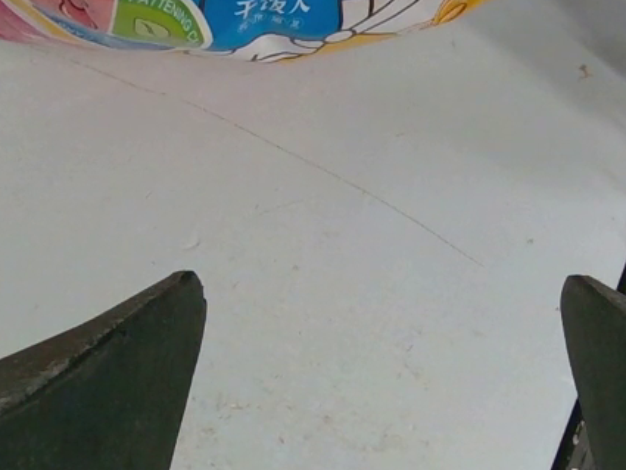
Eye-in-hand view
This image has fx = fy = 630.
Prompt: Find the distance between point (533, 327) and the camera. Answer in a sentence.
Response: It's about 37.2 cm away.

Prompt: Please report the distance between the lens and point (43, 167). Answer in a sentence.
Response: It's about 31.0 cm away.

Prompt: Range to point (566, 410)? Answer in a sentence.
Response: It's roughly 37.3 cm from the lens.

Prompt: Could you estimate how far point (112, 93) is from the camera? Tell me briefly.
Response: 32.0 cm, roughly.

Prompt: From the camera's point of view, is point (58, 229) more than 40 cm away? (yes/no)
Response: no

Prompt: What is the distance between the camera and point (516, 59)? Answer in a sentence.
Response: That's 38.3 cm.

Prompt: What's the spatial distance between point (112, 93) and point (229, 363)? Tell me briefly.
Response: Around 14.5 cm.

